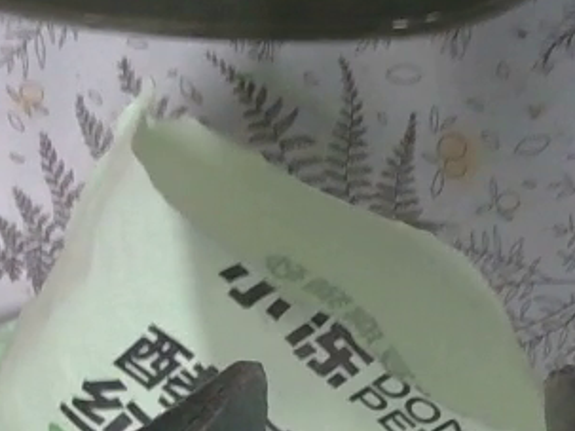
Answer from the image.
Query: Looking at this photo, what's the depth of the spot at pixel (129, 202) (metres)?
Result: Estimated at 0.172 m.
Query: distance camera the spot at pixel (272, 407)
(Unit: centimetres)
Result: The depth is 17.5 cm.
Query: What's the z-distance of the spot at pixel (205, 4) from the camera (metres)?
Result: I'd estimate 0.200 m.
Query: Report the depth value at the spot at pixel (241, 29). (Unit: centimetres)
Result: 20.4 cm.
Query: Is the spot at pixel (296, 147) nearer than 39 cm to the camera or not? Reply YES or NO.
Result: YES.
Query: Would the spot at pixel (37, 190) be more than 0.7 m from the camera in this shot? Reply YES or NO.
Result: NO.
